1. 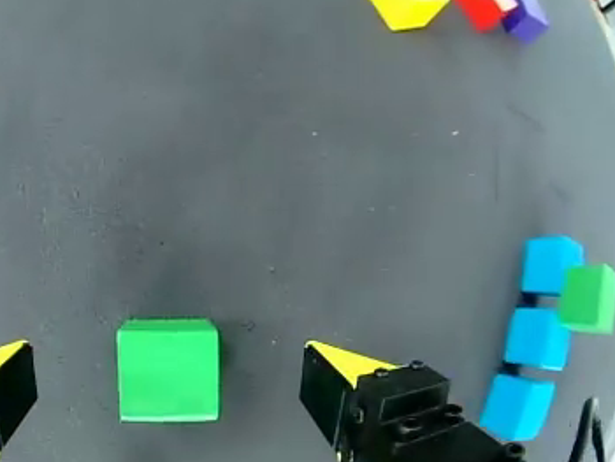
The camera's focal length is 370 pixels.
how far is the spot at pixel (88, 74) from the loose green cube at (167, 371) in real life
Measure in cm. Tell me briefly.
roughly 12.0 centimetres
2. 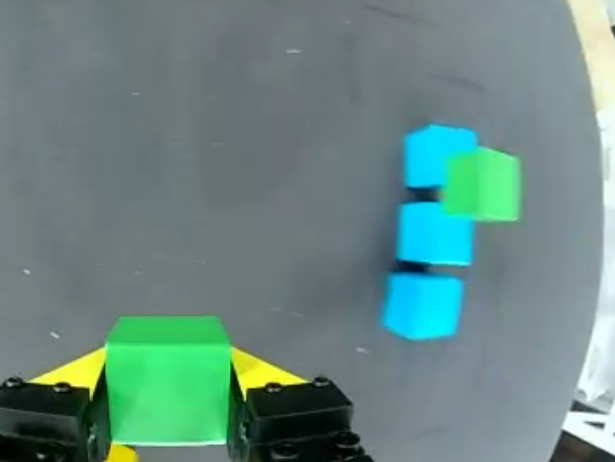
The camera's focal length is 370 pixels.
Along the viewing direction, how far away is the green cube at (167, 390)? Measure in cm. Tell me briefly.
Its depth is about 7.9 centimetres.
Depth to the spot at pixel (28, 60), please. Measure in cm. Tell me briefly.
13.5 centimetres.
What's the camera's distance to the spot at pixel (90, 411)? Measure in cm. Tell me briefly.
Roughly 6.5 centimetres from the viewpoint.
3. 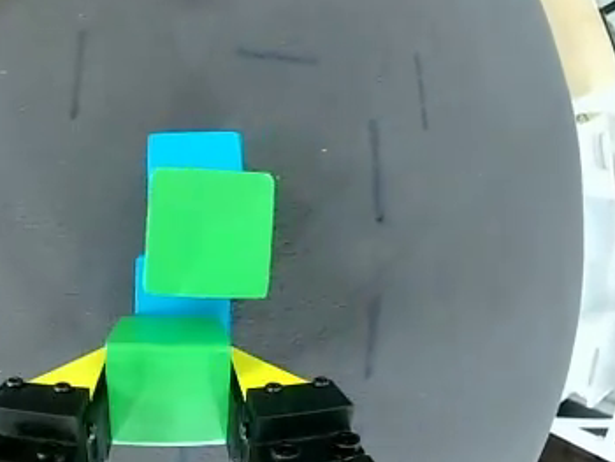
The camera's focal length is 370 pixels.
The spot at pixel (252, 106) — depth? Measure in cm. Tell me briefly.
Estimated at 14.6 centimetres.
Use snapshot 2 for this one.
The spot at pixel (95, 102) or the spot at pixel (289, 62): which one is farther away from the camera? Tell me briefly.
Farther: the spot at pixel (289, 62)
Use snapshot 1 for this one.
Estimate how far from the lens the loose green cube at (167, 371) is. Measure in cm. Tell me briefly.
Somewhere near 9.6 centimetres.
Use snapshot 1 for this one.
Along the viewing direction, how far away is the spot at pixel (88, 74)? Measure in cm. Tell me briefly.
Around 12.3 centimetres.
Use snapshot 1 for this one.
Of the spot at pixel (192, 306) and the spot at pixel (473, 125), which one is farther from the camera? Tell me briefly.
That would be the spot at pixel (473, 125).
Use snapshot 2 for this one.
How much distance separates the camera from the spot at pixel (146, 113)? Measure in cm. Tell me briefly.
Roughly 15.8 centimetres from the viewpoint.
